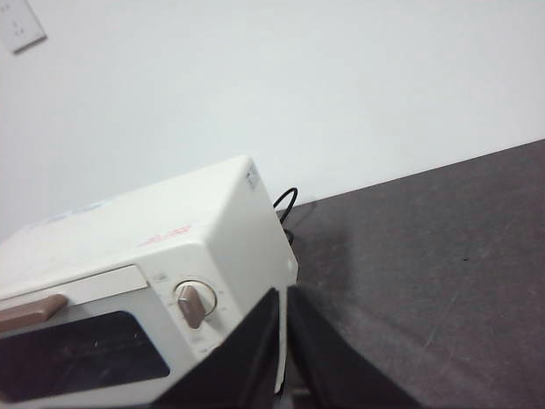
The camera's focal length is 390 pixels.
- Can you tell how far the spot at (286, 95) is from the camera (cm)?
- About 70.2 cm.
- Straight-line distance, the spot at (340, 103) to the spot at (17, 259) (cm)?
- About 53.1 cm.
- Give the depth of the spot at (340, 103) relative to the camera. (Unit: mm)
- About 695 mm.
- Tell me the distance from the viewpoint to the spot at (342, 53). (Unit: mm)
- About 656 mm.
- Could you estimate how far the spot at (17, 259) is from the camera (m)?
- About 0.448 m.
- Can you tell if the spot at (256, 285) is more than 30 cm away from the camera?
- Yes.
